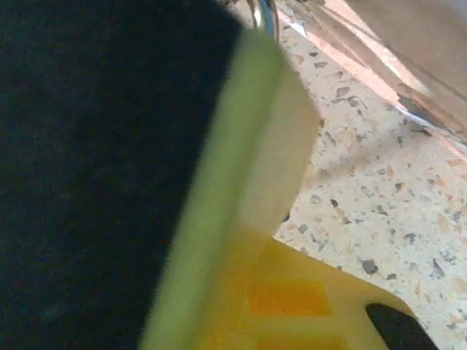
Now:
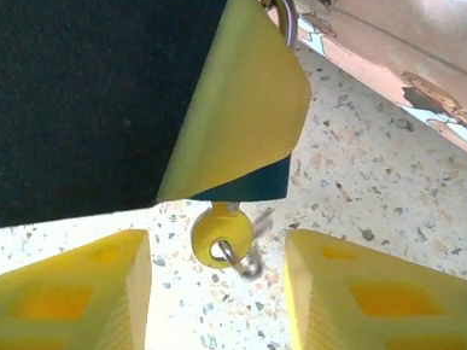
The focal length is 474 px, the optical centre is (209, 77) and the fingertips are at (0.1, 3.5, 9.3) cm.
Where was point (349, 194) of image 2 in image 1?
[347, 215]
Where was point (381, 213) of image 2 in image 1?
[388, 239]
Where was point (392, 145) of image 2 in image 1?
[404, 153]
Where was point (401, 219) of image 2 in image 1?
[412, 248]
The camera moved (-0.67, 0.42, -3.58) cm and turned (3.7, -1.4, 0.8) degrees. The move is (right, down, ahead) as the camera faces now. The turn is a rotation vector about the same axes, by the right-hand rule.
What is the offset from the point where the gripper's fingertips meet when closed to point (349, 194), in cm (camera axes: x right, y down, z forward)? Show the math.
Match in image 1: (347, 215)
Lens distortion: small
Without the rotation = (347, 215) rotated by (-3.7, 1.4, -0.8) degrees = (365, 248)
Shift in y = 248 − 194 = 54 px
Pixels from centre = 248 − 77 = 171 px
Depth = (focal length × move down − pixels from centre × move ahead) / shift = (474 × 0.42 − 171 × (-3.58)) / 54 = (199.08 − (-612.18)) / 54 = 811.26 / 54 = 15.0 cm
Right of the camera = (x − centre x) × depth / focal length = (349 − 209) × 15.0 / 474 = 4.4 cm
Down from the camera = (y − centre y) × depth / focal length = (194 − 77) × 15.0 / 474 = 3.7 cm
Offset = (right, down, depth) − fingertips = (4.4, 3.7, 15.0) − (0.1, 3.5, 9.3) = (4.3, 0.2, 5.7) cm
Would the fingertips close on that exact spot? no
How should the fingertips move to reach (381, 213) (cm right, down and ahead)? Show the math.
Match in image 1: (388, 239)
Lens distortion: small
Without the rotation = (388, 239) rotated by (-3.7, 1.4, -0.8) degrees = (409, 273)
Shift in y = 273 − 213 = 60 px
Pixels from centre = 273 − 77 = 196 px
Depth = (focal length × move down − pixels from centre × move ahead) / shift = (474 × 0.42 − 196 × (-3.58)) / 60 = (199.08 − (-701.68)) / 60 = 900.76 / 60 = 15.0 cm
Right of the camera = (x − centre x) × depth / focal length = (381 − 209) × 15.0 / 474 = 5.4 cm
Down from the camera = (y − centre y) × depth / focal length = (213 − 77) × 15.0 / 474 = 4.3 cm
Offset = (right, down, depth) − fingertips = (5.4, 4.3, 15.0) − (0.1, 3.5, 9.3) = (5.3, 0.8, 5.7) cm
Would the fingertips close on that exact spot? no
